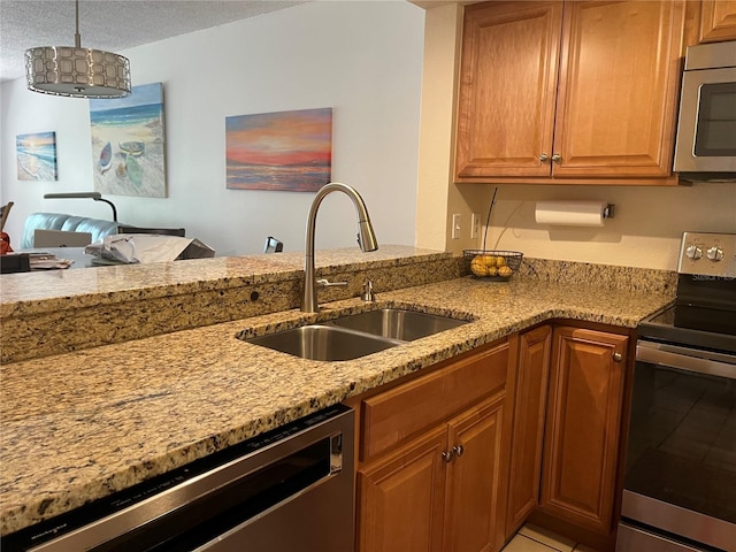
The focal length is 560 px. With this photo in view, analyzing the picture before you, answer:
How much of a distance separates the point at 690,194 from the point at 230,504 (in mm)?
2170

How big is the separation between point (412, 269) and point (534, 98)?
879 millimetres

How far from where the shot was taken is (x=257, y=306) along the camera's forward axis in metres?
1.76

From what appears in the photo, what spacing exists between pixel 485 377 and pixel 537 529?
920 millimetres

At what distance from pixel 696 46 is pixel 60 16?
4.46m

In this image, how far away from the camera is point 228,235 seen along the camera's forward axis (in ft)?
15.0

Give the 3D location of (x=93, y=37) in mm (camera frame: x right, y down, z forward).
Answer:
(-2458, -2139, 5020)

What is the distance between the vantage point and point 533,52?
2328mm

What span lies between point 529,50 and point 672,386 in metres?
1.44

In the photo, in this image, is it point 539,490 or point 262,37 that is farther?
point 262,37

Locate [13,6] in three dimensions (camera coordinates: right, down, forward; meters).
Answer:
(-2.61, -1.98, 4.12)

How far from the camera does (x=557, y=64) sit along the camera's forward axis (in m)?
2.28

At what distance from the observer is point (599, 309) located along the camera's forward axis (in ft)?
6.61

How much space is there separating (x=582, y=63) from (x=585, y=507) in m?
1.71

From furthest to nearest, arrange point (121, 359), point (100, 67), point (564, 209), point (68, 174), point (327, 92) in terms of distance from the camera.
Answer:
point (68, 174) → point (327, 92) → point (100, 67) → point (564, 209) → point (121, 359)

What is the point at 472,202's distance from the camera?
2.77 metres

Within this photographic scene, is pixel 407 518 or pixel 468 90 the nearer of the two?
pixel 407 518

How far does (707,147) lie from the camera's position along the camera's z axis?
1.94m

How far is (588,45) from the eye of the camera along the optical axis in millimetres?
2205

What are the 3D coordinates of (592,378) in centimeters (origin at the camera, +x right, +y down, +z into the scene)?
(80, 37, 200)

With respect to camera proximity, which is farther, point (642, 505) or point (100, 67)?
point (100, 67)

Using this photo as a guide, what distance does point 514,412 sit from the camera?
1947mm

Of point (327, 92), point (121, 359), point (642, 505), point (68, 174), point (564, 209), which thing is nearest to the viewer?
point (121, 359)
